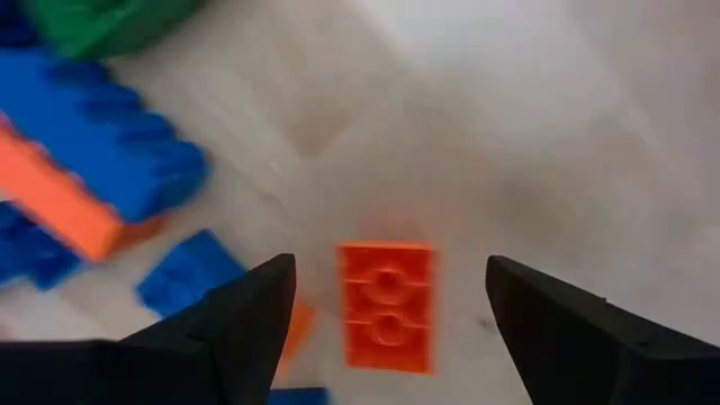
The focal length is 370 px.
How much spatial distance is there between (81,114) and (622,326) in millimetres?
155

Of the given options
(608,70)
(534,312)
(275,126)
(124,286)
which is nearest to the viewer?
(534,312)

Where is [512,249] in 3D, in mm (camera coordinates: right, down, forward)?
(55, 16, 133)

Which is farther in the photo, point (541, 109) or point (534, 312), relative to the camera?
point (541, 109)

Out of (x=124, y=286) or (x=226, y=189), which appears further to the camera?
(x=124, y=286)

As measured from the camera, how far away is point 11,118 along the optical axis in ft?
0.39

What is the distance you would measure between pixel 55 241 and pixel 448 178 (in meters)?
0.15

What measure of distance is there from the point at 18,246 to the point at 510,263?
18.1cm

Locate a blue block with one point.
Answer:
[113, 152]

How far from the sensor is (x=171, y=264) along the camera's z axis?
0.14m

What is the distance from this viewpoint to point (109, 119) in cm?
11.9

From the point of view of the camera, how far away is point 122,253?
0.17 metres

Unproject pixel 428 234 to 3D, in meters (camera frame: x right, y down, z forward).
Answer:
(0.025, 0.011, 0.137)

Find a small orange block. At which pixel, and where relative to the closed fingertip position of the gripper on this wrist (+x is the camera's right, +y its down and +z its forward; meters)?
[386, 304], offset (-0.003, 0.015, 0.013)

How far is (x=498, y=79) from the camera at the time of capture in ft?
0.39

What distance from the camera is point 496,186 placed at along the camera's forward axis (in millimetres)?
128

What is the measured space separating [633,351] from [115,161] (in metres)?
0.14

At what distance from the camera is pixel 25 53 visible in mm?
116

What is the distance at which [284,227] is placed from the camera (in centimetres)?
14.7
